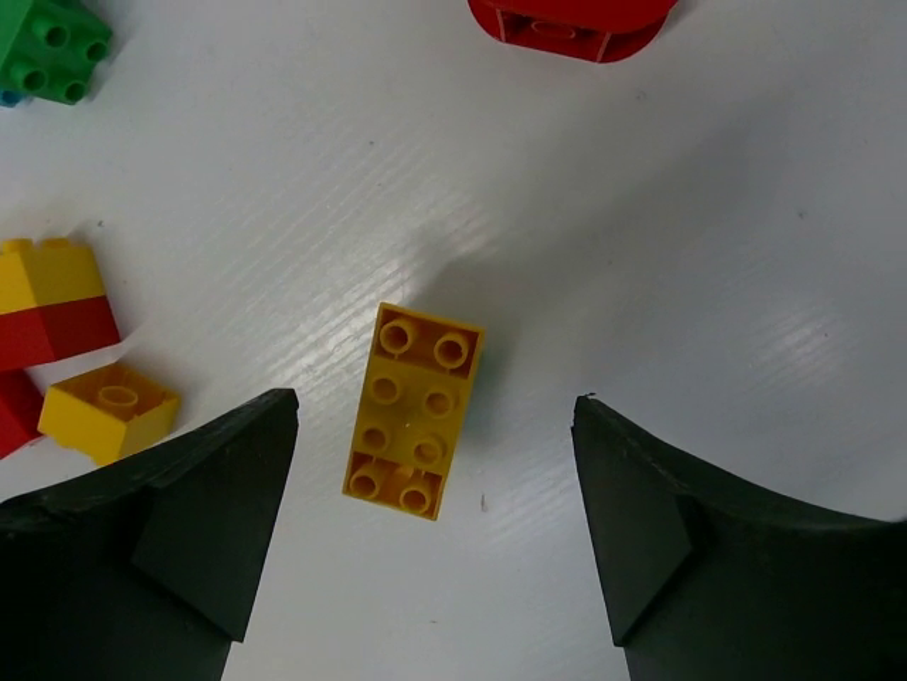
If the yellow brick seen at 51,273 is to end up where the yellow lego seen at 423,361 is now, must it go left or right in the camera view?
Options: right | left
right
In the camera's image, would moving the yellow lego seen at 423,361 straight to the right head it toward the yellow brick seen at 51,273?
Options: no | yes
no
Trimming one side off the image so that the green brick seen at 54,41 stays in, which side goes, the right or left?
Options: right | left
right
If the gripper pulled the green brick seen at 54,41 sideways toward itself, which way would the green brick seen at 54,41 slide, right or left, from the camera's view?
Options: left | right
right
